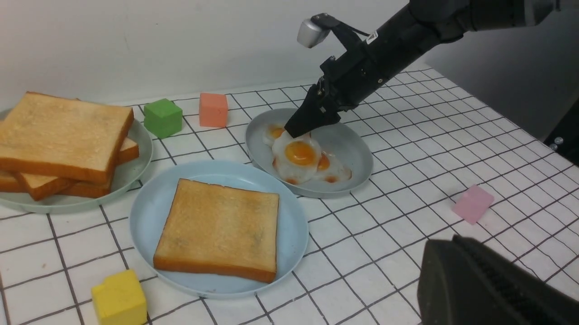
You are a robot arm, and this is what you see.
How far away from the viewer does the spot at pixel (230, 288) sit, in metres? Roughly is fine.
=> 0.39 m
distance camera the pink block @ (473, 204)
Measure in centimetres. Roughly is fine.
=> 56 cm
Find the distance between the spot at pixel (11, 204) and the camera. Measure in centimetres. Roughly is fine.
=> 39 cm
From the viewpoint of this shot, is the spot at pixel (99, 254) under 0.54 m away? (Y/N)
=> Y
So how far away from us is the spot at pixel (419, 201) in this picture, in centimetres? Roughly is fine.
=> 58 cm
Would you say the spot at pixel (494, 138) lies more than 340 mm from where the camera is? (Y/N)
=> Y
